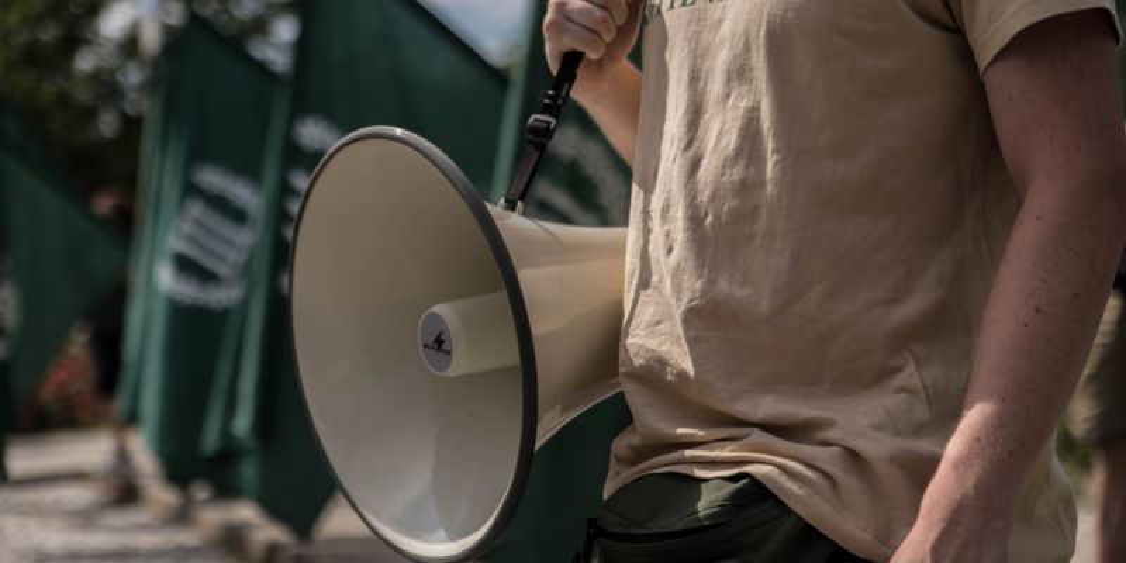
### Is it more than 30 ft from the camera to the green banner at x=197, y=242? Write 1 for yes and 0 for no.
0

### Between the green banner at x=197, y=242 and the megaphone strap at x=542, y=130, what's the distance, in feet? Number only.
9.5

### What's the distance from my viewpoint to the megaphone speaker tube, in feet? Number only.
4.9

